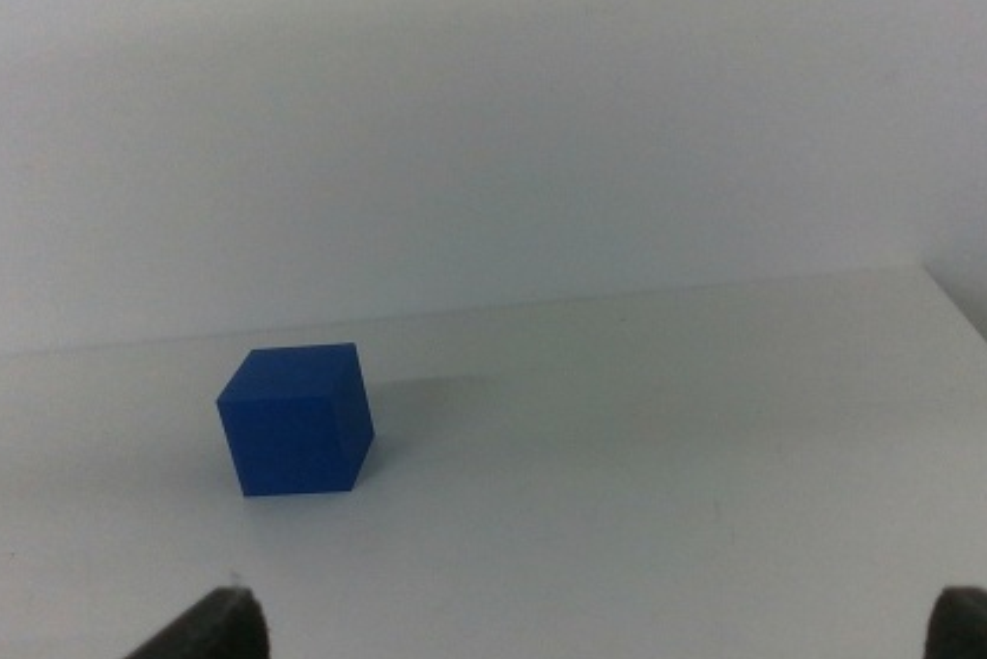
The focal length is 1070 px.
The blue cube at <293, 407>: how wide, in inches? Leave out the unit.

2.7

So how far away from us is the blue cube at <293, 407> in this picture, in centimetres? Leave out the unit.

46.4

